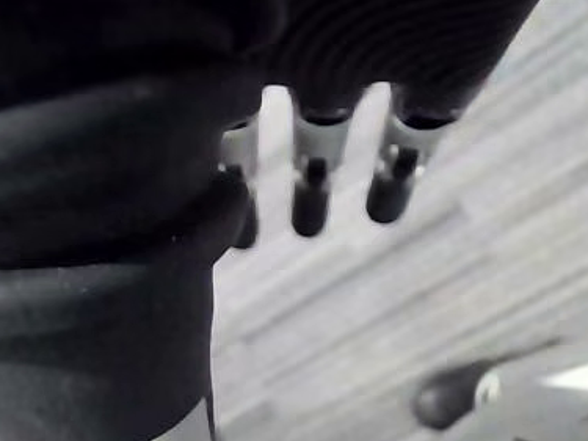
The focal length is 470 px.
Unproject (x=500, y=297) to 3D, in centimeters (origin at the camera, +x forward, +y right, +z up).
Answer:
(59.6, 26.1, -9.7)

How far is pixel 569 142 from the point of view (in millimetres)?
613

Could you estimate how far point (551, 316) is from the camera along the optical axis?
1.874 feet

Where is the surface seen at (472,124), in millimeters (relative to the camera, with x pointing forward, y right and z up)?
(661, 237, 124)

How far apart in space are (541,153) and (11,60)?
0.672m

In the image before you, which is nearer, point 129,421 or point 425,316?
point 129,421

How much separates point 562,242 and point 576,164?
98 millimetres

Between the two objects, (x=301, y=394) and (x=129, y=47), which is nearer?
(x=129, y=47)

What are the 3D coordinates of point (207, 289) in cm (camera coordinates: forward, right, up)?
(6.6, -1.2, -1.0)

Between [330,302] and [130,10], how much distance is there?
63.5 cm

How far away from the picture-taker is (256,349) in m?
0.689

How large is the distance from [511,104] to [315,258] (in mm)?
324

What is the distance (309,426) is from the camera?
0.623 metres

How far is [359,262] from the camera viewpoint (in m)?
0.662

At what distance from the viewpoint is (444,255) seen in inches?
24.92

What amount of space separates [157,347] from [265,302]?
65.0 cm

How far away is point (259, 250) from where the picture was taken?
28.74 inches

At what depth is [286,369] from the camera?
660 millimetres

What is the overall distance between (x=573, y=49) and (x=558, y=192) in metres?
0.182

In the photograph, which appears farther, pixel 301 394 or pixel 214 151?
pixel 301 394

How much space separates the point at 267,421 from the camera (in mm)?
651
